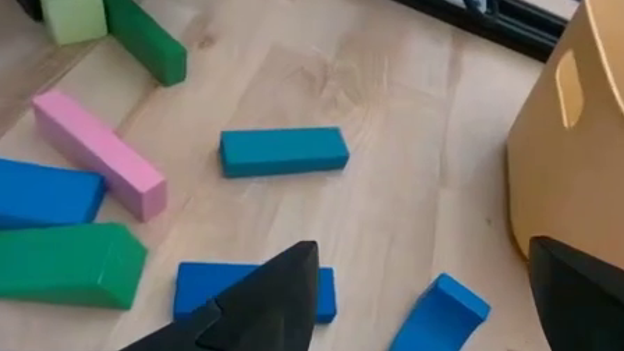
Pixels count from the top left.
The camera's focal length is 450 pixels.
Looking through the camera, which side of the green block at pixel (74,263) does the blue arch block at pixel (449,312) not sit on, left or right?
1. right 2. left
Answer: 2
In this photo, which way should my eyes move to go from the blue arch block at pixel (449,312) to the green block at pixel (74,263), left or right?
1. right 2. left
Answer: 2
